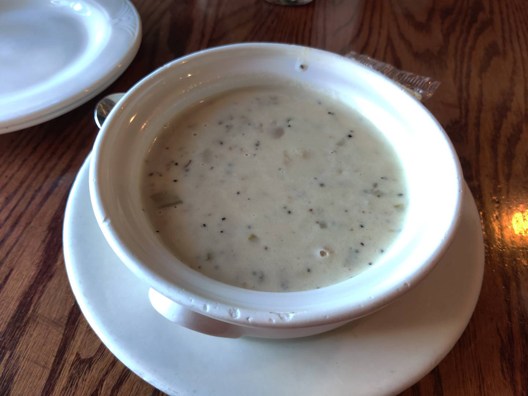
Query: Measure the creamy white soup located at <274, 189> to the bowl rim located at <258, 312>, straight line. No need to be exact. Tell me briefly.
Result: Estimated: 6 centimeters.
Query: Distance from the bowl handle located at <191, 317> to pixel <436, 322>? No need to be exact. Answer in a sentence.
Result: I get 9 centimeters.
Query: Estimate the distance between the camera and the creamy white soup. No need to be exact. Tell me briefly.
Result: Roughly 20 centimeters.
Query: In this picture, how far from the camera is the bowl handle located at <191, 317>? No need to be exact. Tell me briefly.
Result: 16 centimeters.
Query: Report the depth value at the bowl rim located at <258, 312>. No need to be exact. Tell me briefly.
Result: Roughly 15 centimeters from the viewpoint.
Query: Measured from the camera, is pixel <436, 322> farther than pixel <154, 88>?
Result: nope
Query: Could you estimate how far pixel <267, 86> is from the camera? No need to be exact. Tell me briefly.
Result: Looks like 24 centimeters.
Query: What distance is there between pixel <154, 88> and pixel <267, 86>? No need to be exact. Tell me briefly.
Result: About 6 centimeters.
